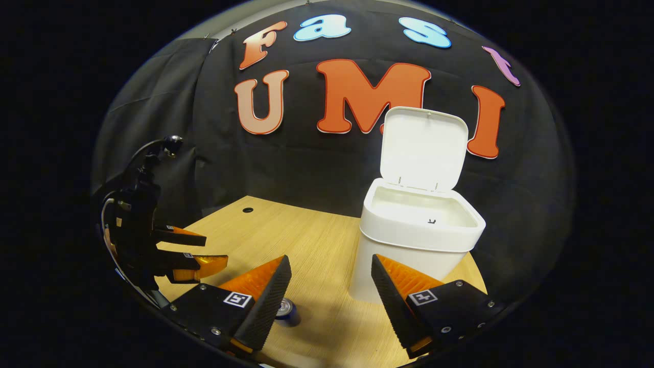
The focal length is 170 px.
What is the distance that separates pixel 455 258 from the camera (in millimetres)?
148

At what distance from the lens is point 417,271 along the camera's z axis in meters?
0.099

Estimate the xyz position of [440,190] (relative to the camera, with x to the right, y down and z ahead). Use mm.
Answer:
(232, 3, 285)

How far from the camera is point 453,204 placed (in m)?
0.257

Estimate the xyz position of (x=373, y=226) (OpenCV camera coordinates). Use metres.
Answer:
(0.053, 0.049, 0.185)

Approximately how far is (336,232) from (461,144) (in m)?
0.475

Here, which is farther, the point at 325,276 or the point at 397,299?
the point at 325,276

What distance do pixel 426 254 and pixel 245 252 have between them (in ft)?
1.504

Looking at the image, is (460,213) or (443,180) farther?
(443,180)

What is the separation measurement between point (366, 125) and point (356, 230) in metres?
0.398

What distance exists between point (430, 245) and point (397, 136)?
0.762 feet

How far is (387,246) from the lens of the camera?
0.182 metres

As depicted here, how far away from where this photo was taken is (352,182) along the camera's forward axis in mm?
572

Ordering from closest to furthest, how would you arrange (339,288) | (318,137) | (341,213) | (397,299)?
(397,299), (339,288), (318,137), (341,213)

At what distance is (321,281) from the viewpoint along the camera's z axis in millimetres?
333

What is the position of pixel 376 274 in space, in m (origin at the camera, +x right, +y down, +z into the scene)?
(0.041, 0.083, 0.120)

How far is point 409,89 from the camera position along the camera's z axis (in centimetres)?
33.7

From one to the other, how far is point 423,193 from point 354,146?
0.918ft

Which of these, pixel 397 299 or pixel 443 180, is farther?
pixel 443 180

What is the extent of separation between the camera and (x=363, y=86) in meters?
0.375

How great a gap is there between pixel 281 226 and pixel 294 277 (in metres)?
0.258

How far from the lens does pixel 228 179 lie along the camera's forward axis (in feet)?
2.399

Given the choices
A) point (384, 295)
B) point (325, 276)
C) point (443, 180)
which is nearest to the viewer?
point (384, 295)
